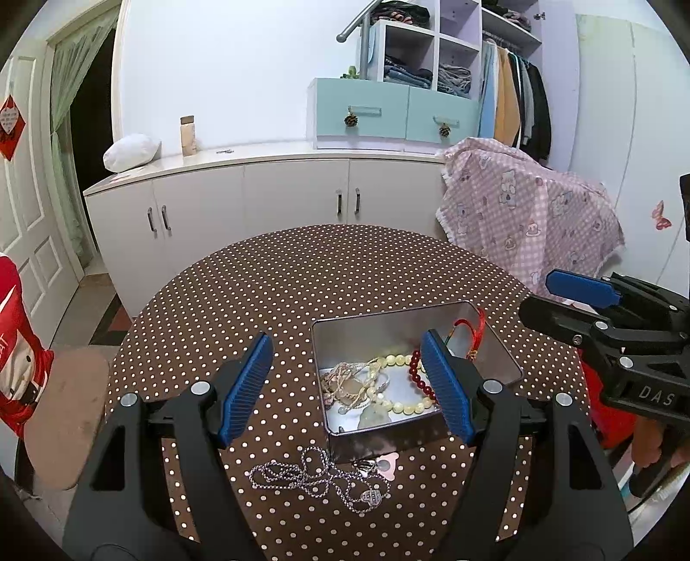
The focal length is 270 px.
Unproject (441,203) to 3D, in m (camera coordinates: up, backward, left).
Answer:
(0.273, -1.056, -0.404)

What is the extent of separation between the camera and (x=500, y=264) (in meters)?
0.82

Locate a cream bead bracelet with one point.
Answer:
(400, 406)

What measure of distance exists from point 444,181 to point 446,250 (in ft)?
2.30

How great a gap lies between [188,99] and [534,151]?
174.9cm

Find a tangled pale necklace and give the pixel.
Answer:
[345,380]

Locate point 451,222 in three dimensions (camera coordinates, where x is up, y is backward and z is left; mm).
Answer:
(189, -1057, -443)

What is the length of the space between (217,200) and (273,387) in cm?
83.6

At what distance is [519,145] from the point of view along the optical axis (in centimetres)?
97.1

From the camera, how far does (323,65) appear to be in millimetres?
1018

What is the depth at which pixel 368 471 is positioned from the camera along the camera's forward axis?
0.483 ft

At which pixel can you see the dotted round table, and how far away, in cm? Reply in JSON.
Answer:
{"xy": [302, 276], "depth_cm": 35.2}

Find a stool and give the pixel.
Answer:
(65, 414)

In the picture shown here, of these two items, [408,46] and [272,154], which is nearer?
[272,154]

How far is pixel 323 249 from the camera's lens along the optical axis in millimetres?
415

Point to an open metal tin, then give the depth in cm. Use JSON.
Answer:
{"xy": [500, 363], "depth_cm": 17.0}

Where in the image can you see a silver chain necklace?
(319,475)

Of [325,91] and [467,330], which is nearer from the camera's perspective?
[467,330]

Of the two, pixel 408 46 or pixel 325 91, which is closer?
pixel 325 91

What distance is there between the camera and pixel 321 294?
1.057 feet

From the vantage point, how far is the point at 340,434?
0.394ft

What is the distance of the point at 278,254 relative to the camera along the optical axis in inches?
15.60

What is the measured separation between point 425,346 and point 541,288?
960 millimetres
